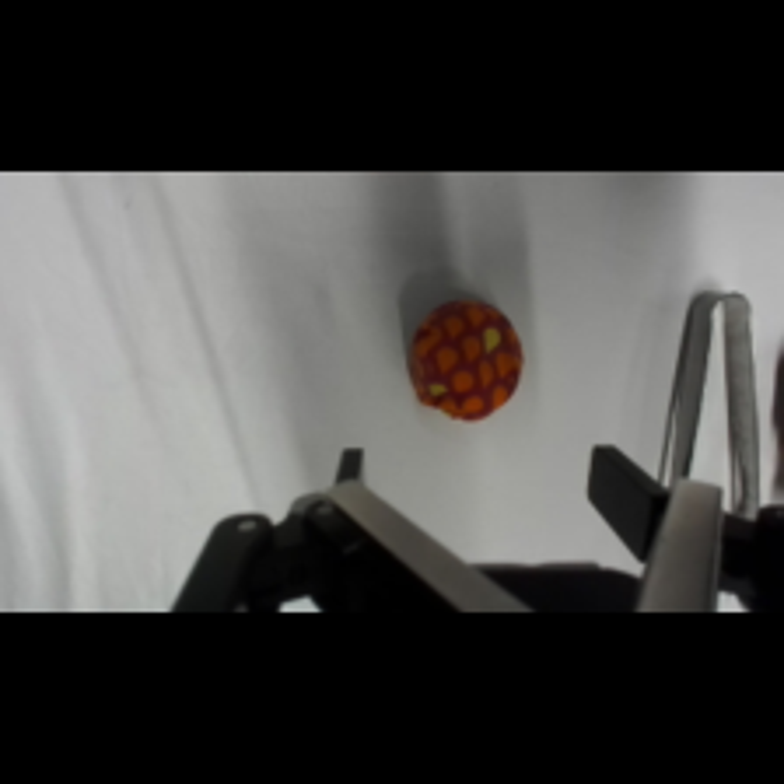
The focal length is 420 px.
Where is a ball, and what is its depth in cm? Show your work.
Location: (467, 358)
Edges: (465, 299), (465, 418)
Size in pixels = 418 - 299 = 119 px
Physical size ≈ 6.3 cm
Distance = focal length * physical size / size in pixels = 420 * 6.3 / 119 = 22.2 cm
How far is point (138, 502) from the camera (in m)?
0.295
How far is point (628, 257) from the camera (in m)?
0.250
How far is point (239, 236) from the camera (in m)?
0.244
